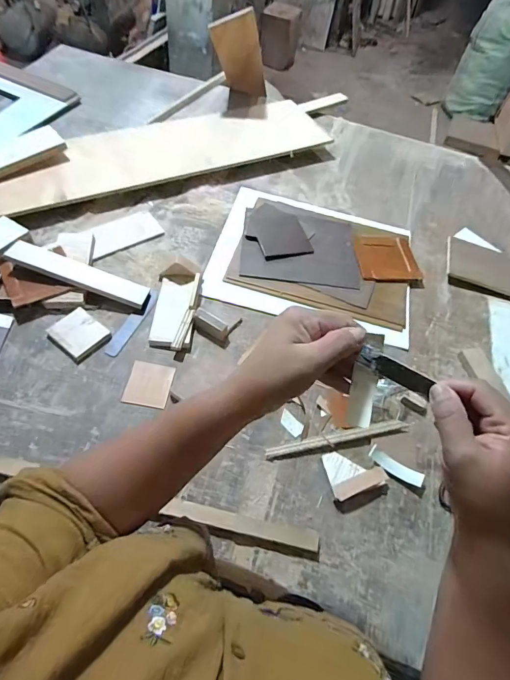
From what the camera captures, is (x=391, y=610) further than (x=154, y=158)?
No

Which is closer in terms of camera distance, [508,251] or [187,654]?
[187,654]

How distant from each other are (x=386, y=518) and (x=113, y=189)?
802 mm

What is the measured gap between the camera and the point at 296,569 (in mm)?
494

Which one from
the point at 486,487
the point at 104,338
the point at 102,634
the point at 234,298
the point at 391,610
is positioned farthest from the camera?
the point at 234,298

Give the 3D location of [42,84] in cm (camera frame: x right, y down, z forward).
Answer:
(-53.7, -64.4, 97.6)

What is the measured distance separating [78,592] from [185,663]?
7.6 cm

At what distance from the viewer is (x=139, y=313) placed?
687 mm

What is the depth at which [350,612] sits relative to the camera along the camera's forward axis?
1.566ft

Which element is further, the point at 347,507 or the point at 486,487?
the point at 347,507

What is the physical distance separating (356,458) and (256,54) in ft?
3.434

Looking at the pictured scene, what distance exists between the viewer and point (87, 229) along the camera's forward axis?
763 millimetres

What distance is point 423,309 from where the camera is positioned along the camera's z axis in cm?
77.0

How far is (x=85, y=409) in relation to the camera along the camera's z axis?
58.0 centimetres

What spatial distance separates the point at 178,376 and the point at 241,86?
0.946 meters

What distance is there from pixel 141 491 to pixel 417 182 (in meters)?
1.003

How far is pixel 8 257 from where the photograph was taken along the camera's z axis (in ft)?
2.109

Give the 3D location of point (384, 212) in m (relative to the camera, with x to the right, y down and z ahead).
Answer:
(0.306, -0.301, 0.926)

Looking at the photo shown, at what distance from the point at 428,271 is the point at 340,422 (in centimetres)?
42.2

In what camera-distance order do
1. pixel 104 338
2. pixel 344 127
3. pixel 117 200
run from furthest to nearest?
1. pixel 344 127
2. pixel 117 200
3. pixel 104 338

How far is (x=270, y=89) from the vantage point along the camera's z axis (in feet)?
6.907

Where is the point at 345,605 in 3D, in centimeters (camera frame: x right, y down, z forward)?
(11.1, 32.9, 48.1)

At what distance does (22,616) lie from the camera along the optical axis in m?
0.197
